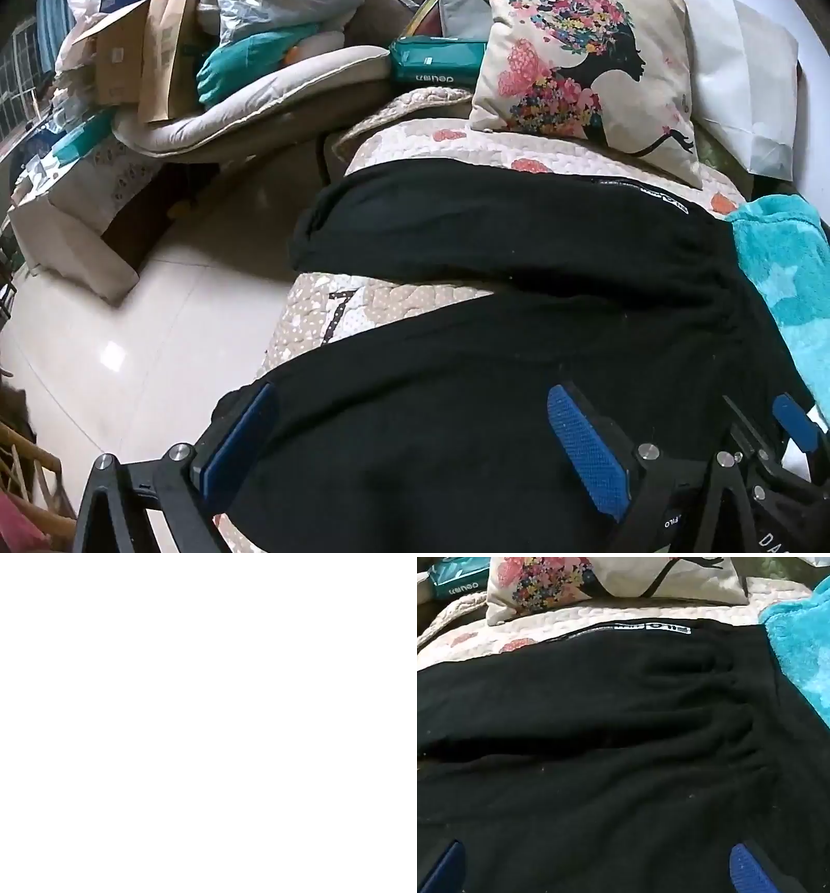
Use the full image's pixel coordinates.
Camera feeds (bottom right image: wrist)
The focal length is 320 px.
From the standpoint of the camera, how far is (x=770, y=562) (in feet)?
1.528

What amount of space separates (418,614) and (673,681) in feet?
1.623

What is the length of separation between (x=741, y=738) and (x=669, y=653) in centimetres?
10.8

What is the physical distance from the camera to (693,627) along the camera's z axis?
314mm

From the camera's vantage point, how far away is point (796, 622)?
0.850 ft

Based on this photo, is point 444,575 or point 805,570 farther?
point 444,575

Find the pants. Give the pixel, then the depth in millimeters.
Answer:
(582, 764), 220 millimeters

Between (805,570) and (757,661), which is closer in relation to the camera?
(757,661)

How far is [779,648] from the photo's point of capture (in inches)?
10.62

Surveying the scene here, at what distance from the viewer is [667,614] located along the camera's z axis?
0.390 m

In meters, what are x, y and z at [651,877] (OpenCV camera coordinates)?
(0.016, 0.083, 0.159)

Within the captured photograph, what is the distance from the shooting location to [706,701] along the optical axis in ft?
0.823

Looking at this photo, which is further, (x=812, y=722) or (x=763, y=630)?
(x=763, y=630)

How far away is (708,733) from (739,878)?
13.8 centimetres

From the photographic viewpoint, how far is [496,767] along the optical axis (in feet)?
0.729

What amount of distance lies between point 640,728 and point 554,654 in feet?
0.438

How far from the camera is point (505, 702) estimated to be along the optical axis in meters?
0.274

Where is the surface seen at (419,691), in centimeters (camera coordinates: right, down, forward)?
(-24.0, -4.4, 32.0)
